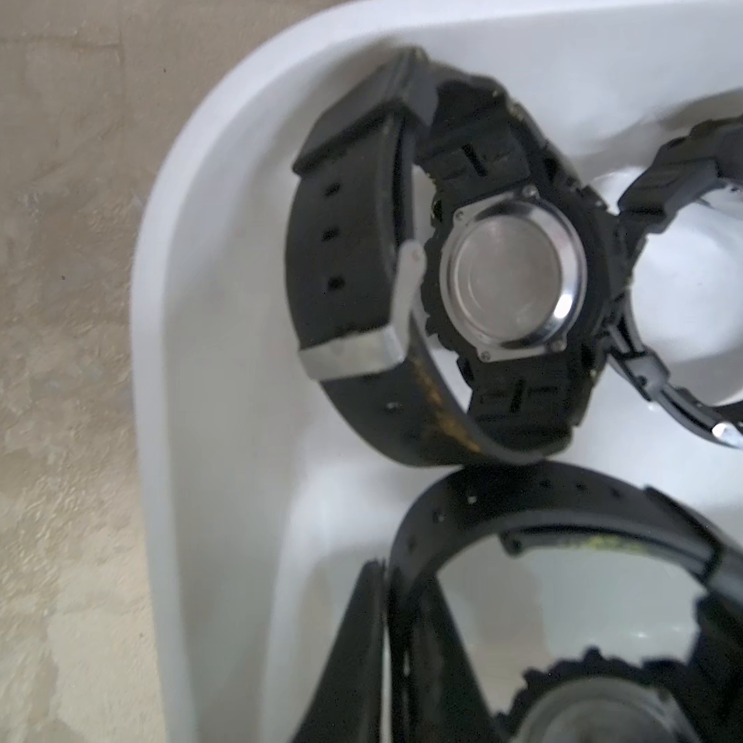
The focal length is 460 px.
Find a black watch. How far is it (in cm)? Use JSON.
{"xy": [520, 272], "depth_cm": 11.1}
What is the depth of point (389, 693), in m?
0.06
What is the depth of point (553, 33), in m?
0.08
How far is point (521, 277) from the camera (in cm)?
11.1
